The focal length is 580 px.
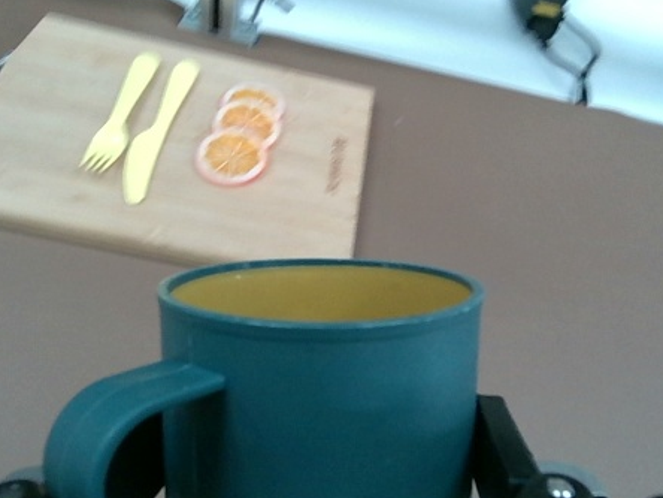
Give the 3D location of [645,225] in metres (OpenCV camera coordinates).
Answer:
(0.303, -0.023, 0.544)

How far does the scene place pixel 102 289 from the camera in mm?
408

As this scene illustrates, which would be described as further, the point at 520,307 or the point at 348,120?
the point at 348,120

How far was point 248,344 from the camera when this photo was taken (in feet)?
0.36

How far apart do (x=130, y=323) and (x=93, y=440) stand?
308 mm

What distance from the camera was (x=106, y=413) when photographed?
10.5 centimetres

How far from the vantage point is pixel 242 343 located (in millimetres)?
112

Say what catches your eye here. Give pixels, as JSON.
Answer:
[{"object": "handle", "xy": [118, 441]}]

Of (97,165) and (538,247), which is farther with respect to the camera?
(538,247)

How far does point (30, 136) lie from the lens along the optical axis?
0.46m

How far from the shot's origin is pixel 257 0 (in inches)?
26.92

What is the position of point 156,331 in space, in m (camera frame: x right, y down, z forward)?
(-0.117, 0.055, 0.396)

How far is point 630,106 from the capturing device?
0.68 m

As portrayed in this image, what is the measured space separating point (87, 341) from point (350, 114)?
11.92 inches

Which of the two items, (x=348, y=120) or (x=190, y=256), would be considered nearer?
(x=190, y=256)

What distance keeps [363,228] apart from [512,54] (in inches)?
14.89

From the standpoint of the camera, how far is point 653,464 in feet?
1.30

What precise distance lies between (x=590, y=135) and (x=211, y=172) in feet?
1.36
